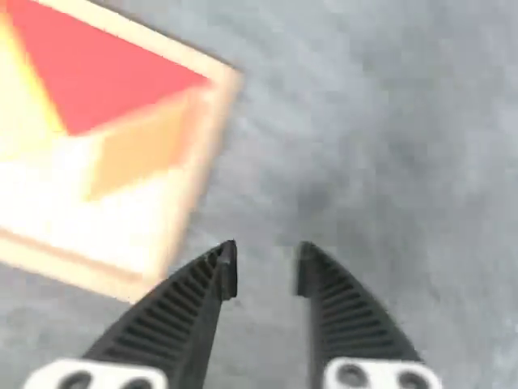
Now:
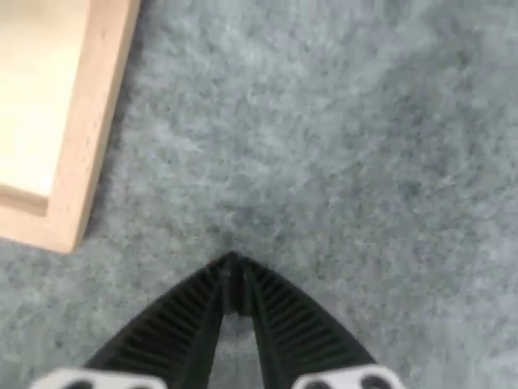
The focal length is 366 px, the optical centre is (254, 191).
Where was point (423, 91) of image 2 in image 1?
[362, 227]
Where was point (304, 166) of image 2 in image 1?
[293, 263]
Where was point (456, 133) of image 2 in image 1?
[380, 252]
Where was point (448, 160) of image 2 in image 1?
[376, 267]
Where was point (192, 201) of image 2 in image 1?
hidden
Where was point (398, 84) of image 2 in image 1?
[348, 222]
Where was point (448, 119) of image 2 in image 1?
[376, 244]
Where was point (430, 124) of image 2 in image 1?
[365, 245]
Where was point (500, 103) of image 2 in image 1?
[405, 237]
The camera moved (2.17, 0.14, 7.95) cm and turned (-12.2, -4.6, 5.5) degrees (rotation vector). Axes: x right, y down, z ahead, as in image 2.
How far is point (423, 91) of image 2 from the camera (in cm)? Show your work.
Same point in image 1: (362, 227)
Lens distortion: small
Corrected for the turn = (362, 227) rotated by (12.2, 4.6, -5.5) degrees = (395, 136)
Disparity in y = 136 - 91 = 45 px
Pixels from centre = 136 - 191 = -55 px
Depth = (focal length · move down - pixels from centre · move ahead) / disparity = (366 · 0.14 - (-55) · 7.95) / 45 = (51.24 - (-437.25)) / 45 = 488.49 / 45 = 10.9 cm
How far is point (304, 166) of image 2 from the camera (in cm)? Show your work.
Same point in image 1: (293, 263)
Lens distortion: small
Corrected for the turn = (293, 263) rotated by (12.2, 4.6, -5.5) degrees = (325, 179)
Disparity in x = 325 - 304 = 21 px
Pixels from centre = 325 - 254 = 71 px
Depth = (focal length · move right - pixels from centre · move ahead) / disparity = (366 · 2.17 - 71 · 7.95) / 21 = (794.22 - 564.45) / 21 = 229.77 / 21 = 10.9 cm
